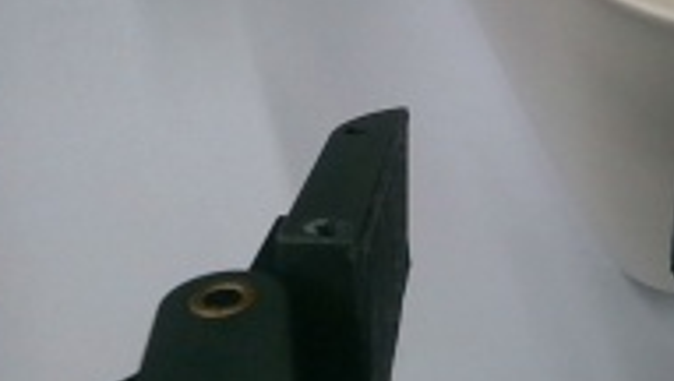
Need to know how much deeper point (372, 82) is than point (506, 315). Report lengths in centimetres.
5.5 centimeters.
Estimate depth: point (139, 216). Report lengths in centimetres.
30.0 centimeters.
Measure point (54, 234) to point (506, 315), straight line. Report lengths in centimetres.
17.1 centimeters.
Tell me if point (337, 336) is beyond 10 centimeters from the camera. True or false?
False.
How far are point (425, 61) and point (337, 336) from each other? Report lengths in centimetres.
22.6 centimeters.
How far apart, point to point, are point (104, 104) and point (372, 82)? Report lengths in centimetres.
11.3 centimeters.
